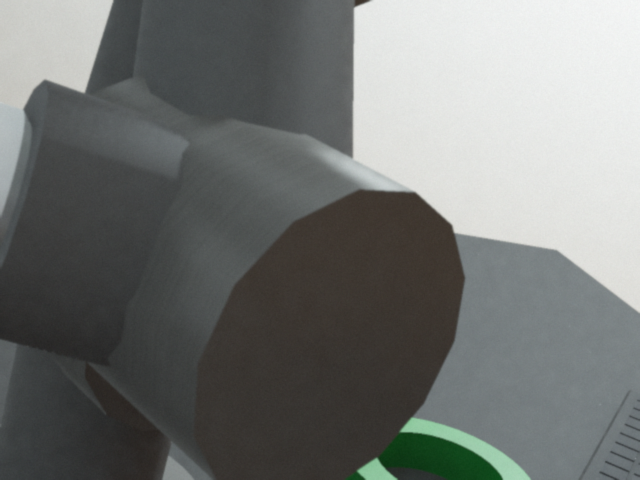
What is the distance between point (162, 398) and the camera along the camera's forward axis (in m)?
0.296

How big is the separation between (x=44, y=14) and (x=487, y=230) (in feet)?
5.244

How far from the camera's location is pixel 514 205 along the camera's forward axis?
3313 millimetres

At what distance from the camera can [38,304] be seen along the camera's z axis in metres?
0.296

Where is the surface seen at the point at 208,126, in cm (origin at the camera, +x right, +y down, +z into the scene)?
(-3.2, -3.2, 32.6)

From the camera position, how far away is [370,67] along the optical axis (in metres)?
3.380

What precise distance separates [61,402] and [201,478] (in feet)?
0.561

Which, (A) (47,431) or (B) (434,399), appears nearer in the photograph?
(A) (47,431)

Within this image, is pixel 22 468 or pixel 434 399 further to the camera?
pixel 434 399

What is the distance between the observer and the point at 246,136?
319 mm

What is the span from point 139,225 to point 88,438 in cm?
18.6

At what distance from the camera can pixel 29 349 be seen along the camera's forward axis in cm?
45.9

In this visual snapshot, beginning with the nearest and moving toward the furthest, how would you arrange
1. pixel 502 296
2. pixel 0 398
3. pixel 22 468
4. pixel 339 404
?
pixel 339 404 < pixel 22 468 < pixel 0 398 < pixel 502 296

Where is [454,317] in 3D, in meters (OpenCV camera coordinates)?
(0.040, 0.023, 0.338)

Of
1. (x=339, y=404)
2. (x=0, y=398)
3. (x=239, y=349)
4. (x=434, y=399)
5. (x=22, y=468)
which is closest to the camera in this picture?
(x=239, y=349)

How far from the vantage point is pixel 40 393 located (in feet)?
1.501

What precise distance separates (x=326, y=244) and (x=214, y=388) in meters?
0.046

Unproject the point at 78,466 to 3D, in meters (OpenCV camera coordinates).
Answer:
(-0.097, 0.091, 0.460)

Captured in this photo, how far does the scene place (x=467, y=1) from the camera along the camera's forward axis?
3247 mm

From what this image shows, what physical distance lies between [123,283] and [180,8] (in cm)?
10.4

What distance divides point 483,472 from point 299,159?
40.6 cm

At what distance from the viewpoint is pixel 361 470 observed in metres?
0.612
